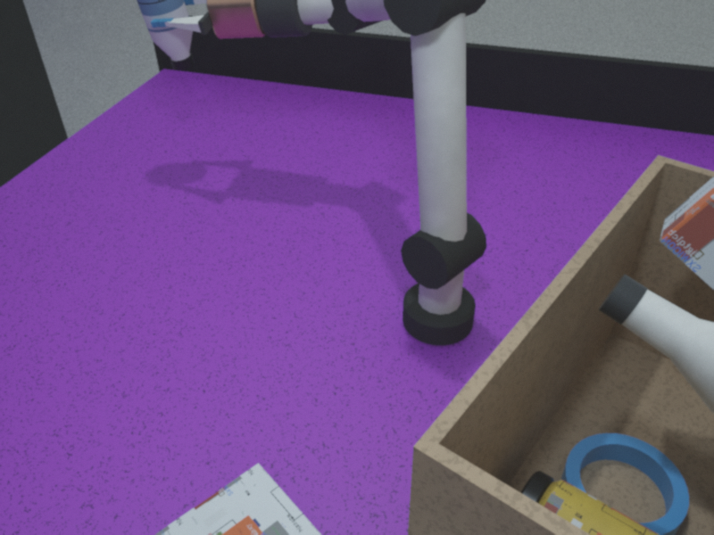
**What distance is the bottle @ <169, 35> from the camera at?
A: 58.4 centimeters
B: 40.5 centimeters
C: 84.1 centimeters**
C

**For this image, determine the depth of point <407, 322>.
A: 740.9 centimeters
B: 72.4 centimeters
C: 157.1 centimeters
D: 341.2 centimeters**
B

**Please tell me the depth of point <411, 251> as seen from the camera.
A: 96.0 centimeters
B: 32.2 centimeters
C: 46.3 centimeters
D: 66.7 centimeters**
D

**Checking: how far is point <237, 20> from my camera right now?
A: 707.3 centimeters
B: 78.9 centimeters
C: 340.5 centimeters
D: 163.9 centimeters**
B

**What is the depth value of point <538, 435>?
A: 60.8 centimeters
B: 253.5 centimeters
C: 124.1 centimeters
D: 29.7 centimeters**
A

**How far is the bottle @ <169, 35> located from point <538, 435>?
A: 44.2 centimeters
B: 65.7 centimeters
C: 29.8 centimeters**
B

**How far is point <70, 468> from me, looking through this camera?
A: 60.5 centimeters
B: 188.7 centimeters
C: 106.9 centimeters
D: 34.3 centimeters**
A

